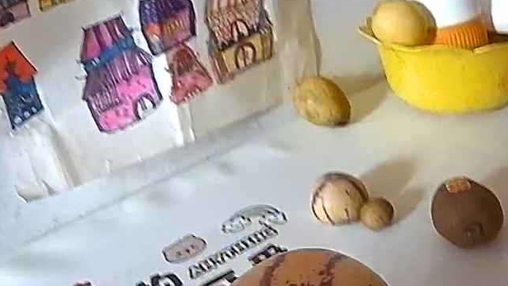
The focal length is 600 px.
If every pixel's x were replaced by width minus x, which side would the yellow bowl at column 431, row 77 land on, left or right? left
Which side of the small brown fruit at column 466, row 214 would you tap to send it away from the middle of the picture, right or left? left
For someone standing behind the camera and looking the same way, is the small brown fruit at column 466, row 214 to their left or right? right
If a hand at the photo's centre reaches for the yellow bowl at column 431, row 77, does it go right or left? right
